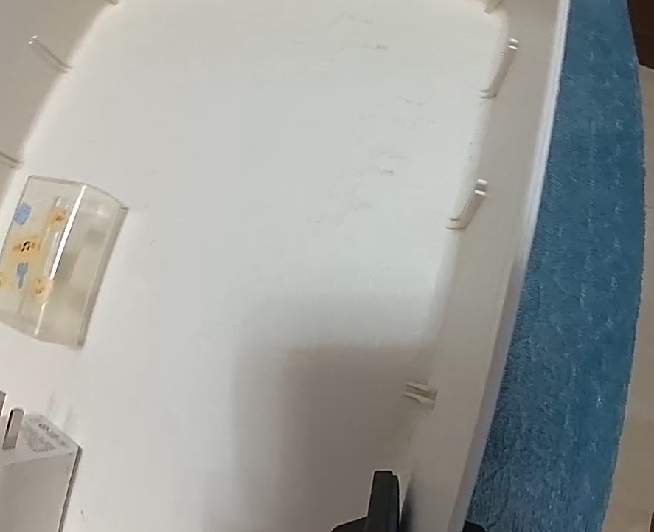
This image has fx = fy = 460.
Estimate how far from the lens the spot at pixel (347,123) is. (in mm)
168
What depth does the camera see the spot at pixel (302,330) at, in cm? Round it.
15
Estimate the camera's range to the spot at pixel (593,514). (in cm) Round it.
12
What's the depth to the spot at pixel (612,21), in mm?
168
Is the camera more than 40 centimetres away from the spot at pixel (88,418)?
no
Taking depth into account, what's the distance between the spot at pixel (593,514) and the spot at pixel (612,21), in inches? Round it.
9
